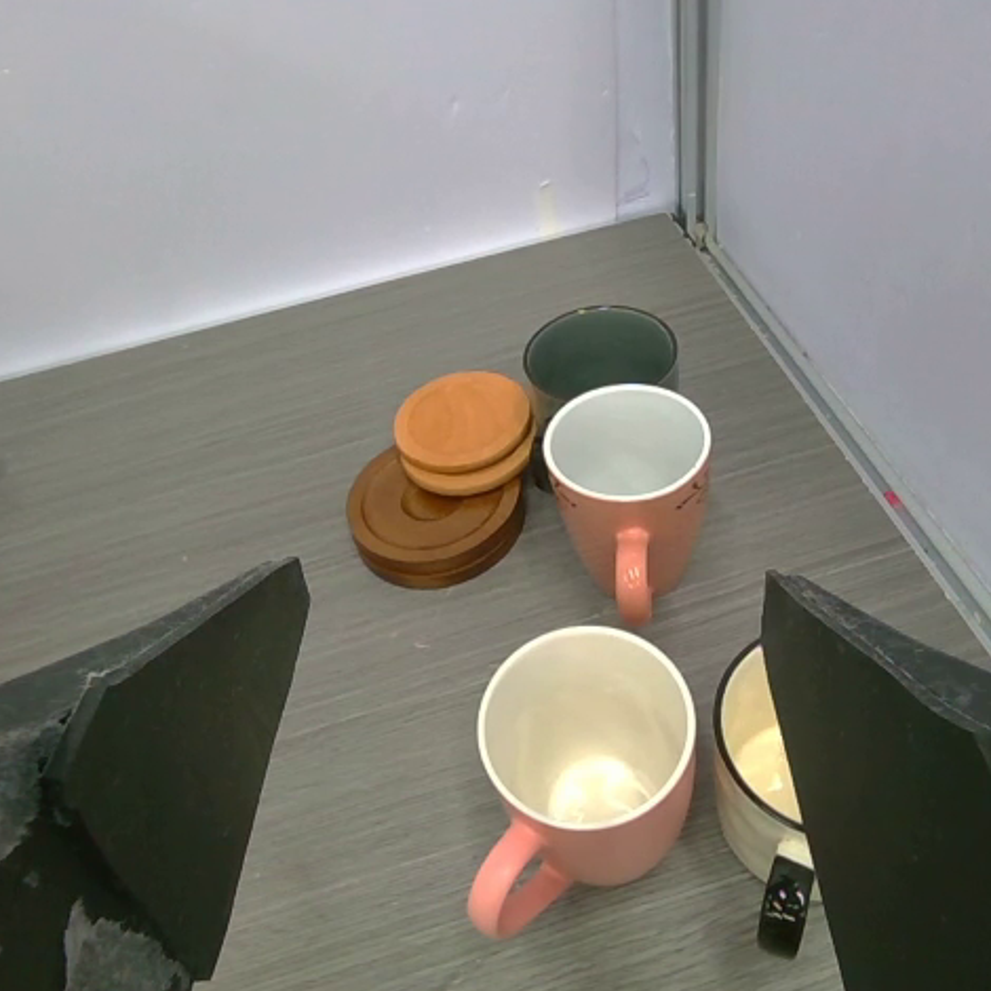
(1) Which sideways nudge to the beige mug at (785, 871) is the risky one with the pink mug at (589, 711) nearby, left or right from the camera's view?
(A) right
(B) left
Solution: B
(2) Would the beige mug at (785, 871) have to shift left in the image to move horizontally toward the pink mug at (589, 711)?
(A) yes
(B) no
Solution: A
